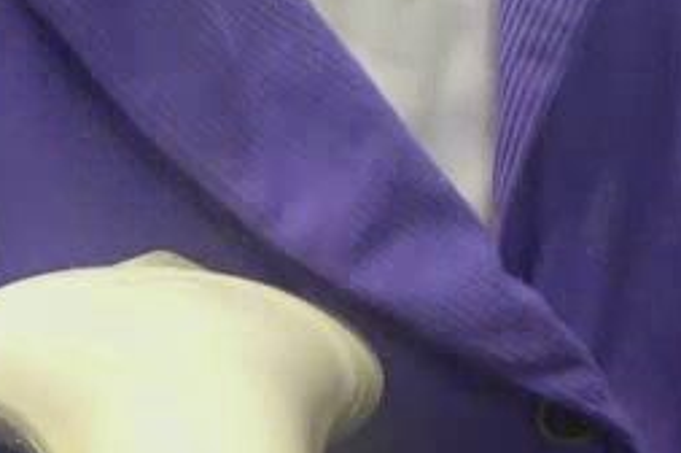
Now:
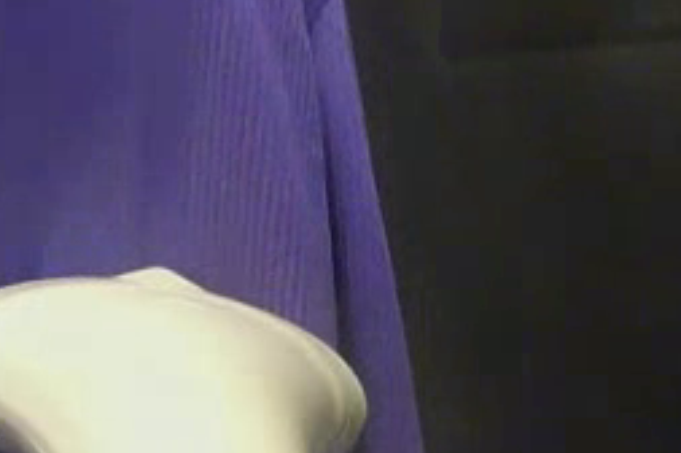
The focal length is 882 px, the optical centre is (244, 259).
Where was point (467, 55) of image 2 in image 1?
out of view
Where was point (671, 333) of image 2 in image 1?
out of view
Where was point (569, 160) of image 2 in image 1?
out of view
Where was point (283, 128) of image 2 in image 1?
out of view
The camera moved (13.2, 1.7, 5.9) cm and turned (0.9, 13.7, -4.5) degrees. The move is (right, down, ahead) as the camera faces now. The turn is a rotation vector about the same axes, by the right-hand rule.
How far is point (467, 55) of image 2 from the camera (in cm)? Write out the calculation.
Same point in image 1: out of view, so can't triangulate
Estimated depth ~ 78.7 cm
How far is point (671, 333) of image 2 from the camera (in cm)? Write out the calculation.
Same point in image 1: out of view, so can't triangulate
Estimated depth ~ 59.1 cm
